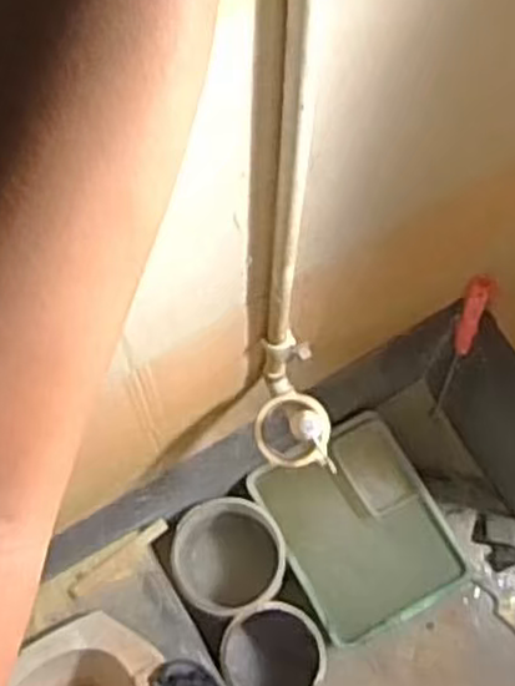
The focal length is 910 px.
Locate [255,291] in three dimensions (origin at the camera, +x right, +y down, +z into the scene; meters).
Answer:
(-0.003, -0.057, 1.009)

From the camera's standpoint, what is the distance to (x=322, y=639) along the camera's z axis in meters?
1.78

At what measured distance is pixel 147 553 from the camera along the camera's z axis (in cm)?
174.6

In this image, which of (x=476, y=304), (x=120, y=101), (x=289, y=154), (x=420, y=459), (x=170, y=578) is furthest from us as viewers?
(x=420, y=459)

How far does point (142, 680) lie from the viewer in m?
1.64

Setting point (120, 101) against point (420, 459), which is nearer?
point (120, 101)

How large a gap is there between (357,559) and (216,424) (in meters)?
0.65

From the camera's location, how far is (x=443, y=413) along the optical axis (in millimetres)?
1981

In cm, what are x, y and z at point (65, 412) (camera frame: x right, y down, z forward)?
(-5.7, 2.1, 26.8)

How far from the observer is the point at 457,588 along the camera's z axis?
1909 mm

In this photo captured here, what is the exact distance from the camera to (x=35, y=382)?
0.25 metres

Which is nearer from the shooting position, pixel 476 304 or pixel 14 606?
pixel 14 606

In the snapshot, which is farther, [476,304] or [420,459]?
[420,459]

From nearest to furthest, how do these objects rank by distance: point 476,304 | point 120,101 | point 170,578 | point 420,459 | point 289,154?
point 120,101 < point 289,154 < point 476,304 < point 170,578 < point 420,459

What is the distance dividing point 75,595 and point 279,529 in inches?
16.56

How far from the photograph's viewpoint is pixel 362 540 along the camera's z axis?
191.1 cm

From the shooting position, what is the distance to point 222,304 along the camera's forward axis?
99.9cm

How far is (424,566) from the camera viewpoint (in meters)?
1.91

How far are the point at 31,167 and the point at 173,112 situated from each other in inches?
1.91

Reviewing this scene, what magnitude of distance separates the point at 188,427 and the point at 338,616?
0.74 m

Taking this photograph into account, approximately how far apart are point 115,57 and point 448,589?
71.49 inches

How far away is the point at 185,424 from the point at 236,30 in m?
0.84

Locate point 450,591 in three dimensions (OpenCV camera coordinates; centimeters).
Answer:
(40.1, 51.8, 191.0)
